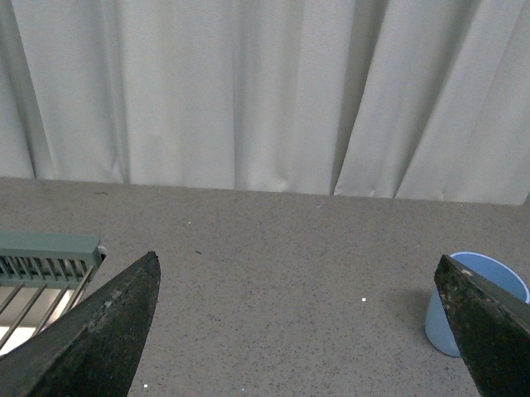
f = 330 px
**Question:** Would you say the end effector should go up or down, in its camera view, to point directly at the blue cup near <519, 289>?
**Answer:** Down.

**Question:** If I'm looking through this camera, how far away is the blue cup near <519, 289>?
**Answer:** 13 inches.

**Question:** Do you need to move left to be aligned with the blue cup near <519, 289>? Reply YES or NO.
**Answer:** NO.

